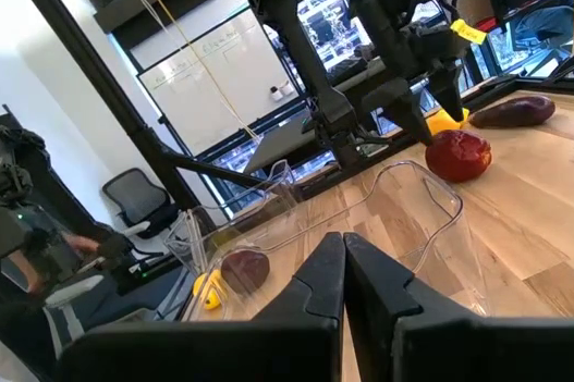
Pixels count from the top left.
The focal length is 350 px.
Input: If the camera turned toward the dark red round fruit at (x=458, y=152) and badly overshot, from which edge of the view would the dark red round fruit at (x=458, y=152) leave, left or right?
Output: left
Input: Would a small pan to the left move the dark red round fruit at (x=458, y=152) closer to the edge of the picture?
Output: yes
